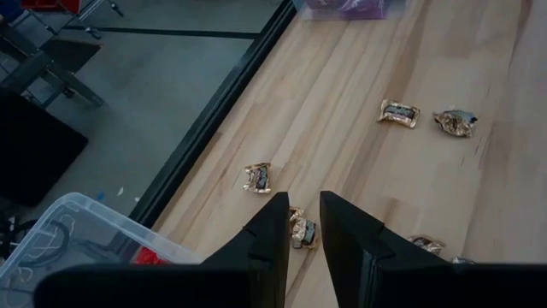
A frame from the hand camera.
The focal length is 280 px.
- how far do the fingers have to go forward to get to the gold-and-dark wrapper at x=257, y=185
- Only counting the approach direction, the gold-and-dark wrapper at x=257, y=185 is forward of the fingertip plane by 25.2 centimeters.
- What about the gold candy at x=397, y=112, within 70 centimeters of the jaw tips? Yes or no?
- yes
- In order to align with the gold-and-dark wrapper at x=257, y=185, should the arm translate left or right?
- To bring the tool in line with the gold-and-dark wrapper at x=257, y=185, nudge it left.
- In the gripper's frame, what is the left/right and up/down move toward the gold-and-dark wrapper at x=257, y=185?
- To line the gripper up with the gold-and-dark wrapper at x=257, y=185 in its own frame, it should move 3.6 centimeters left and 11.4 centimeters down.
